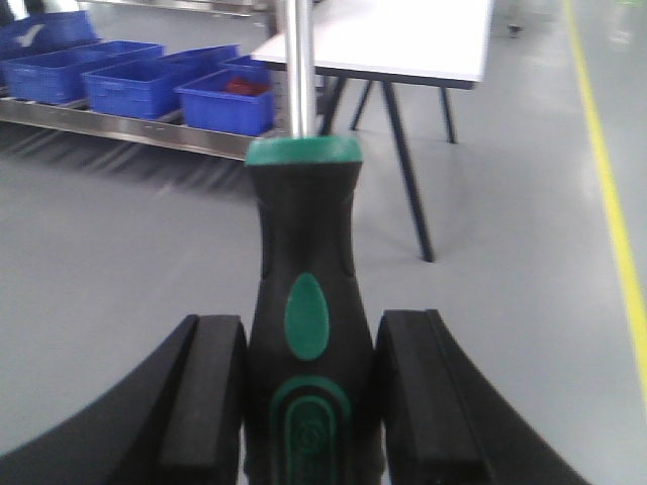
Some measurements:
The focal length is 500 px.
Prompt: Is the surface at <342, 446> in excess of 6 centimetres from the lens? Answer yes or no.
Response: Yes.

